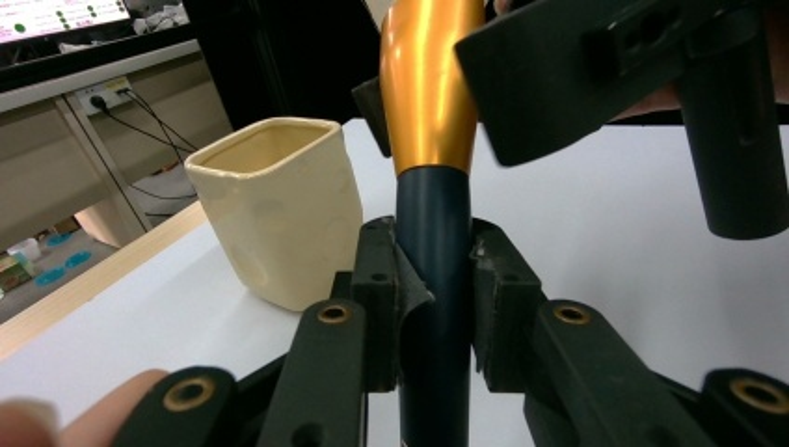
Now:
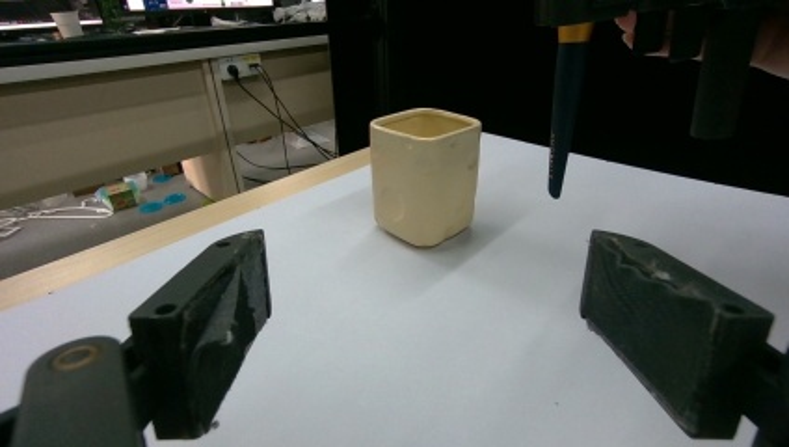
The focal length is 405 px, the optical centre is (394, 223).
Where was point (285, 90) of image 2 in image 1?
[169, 111]
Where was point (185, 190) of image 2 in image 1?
[89, 246]
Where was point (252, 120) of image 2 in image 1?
[139, 152]
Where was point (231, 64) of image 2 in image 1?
[94, 95]
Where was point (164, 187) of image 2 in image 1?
[63, 248]
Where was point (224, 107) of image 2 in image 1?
[100, 145]
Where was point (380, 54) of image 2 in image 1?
[263, 50]
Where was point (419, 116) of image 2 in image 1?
[265, 131]
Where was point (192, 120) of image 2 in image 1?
[64, 169]
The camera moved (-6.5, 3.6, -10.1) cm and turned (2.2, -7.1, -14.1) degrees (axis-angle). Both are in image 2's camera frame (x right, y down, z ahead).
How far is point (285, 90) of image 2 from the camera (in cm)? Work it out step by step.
Match in image 1: (169, 111)
Lens distortion: small
With the camera's turn undone = (169, 111) rotated by (-2.2, 7.1, 14.1) degrees = (262, 91)
Parallax in x = 262 - 285 = -23 px
Pixels from centre = 262 - 394 = -132 px
Depth = (focal length * move right - pixels from centre * move ahead) / parallax = (405 * (-6.5) - (-132) * (-10.1)) / (-23) = (-2632.5 - 1333.2) / (-23) = -3965.7 / (-23) = 172.4 cm
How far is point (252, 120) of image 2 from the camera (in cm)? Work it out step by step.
Match in image 1: (139, 152)
Lens distortion: small
With the camera's turn undone = (139, 152) rotated by (-2.2, 7.1, 14.1) degrees = (226, 122)
Parallax in x = 226 - 252 = -26 px
Pixels from centre = 226 - 394 = -168 px
Depth = (focal length * move right - pixels from centre * move ahead) / parallax = (405 * (-6.5) - (-168) * (-10.1)) / (-26) = (-2632.5 - 1696.8) / (-26) = -4329.3 / (-26) = 166.5 cm
